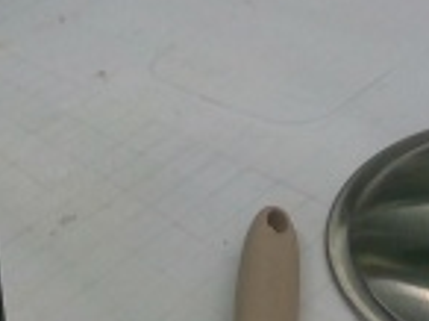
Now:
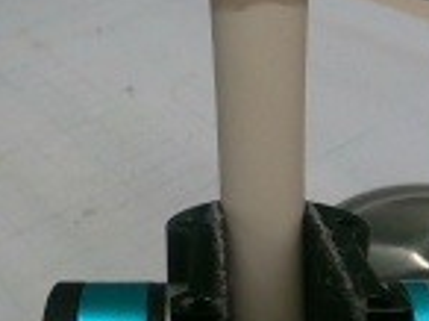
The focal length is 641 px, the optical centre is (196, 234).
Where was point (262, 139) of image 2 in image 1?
moved
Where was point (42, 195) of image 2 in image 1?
[10, 208]
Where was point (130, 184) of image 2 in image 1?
[113, 178]
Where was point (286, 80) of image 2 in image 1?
moved
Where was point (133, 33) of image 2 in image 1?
[100, 15]
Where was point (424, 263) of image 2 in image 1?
out of view
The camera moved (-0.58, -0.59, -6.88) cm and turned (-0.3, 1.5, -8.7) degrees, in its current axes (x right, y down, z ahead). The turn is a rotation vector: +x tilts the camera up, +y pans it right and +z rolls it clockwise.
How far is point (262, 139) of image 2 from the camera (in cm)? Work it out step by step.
Match in image 1: it moved, so can't triangulate
Depth ≈ 9.0 cm
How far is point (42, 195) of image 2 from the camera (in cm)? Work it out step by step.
Match in image 1: (10, 208)
Lens distortion: small
Corrected for the turn = (10, 208) rotated by (0.3, -1.5, 8.7) degrees = (-2, 175)
Disparity in x = -2 − 42 = -44 px
Pixels from centre = -2 − 196 = -198 px
Depth = (focal length × move right − pixels from centre × move ahead) ÷ disparity = (641 × (-0.58) − (-198) × (-6.88)) ÷ (-44) = (-371.78 − 1362.24) ÷ (-44) = -1734.02 ÷ (-44) = 39.4 cm
